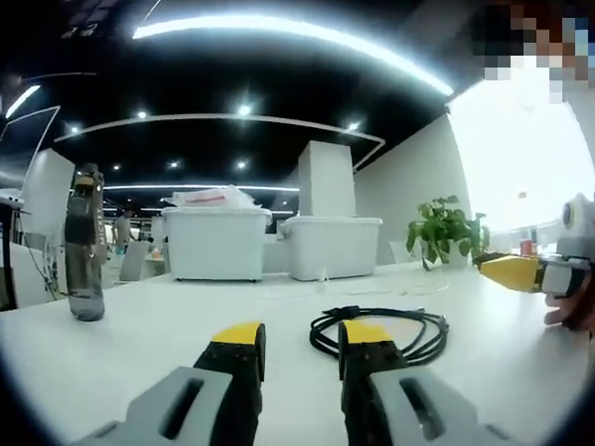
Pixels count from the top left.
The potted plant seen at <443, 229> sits 0.72 m from the camera.
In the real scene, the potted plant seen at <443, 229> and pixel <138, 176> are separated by 5.97 m, point to point.
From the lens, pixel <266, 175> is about 5.04 m away.
